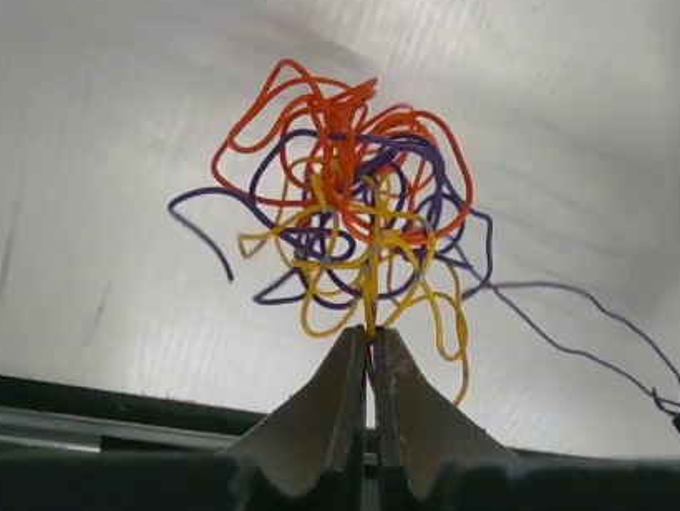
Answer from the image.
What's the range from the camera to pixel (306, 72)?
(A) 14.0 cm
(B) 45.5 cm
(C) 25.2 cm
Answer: (C) 25.2 cm
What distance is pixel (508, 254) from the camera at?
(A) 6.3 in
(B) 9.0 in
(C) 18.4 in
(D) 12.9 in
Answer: (D) 12.9 in
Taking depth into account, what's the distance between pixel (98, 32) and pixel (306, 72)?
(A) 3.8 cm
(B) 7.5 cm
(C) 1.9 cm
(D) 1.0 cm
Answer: (B) 7.5 cm
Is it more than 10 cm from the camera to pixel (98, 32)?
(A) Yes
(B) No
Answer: (A) Yes
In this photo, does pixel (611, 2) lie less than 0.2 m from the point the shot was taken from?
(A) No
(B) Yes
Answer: (A) No
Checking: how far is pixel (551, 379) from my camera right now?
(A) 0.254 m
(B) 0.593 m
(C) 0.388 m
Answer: (C) 0.388 m
